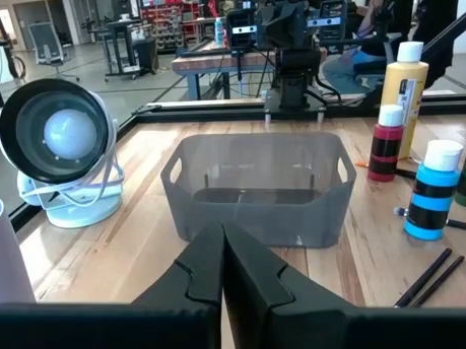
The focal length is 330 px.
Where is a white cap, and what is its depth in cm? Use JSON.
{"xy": [444, 150], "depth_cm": 29.7}
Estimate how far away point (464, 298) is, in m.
0.27
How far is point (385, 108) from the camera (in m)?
0.42
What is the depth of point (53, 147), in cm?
37.2
